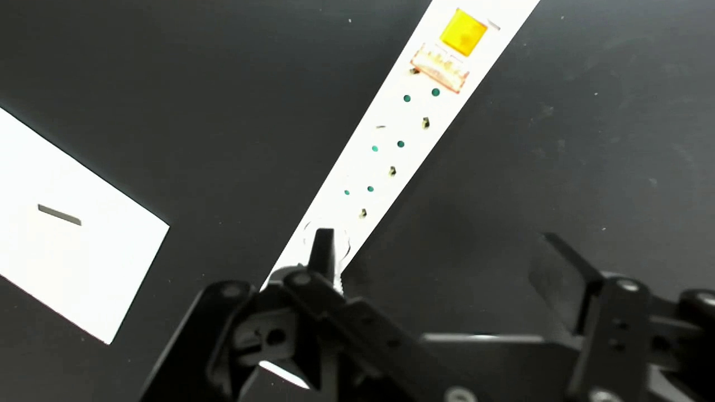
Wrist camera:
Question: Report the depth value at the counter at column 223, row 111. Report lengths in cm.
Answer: About 33.8 centimetres.

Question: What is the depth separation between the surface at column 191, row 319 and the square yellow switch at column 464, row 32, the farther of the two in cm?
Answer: About 14.1 centimetres.

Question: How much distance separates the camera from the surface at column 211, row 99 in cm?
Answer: About 33.5 centimetres.

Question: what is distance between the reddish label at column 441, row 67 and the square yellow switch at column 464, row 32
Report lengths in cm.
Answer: About 2.4 centimetres.

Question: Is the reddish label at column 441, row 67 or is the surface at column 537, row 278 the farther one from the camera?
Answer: The reddish label at column 441, row 67.

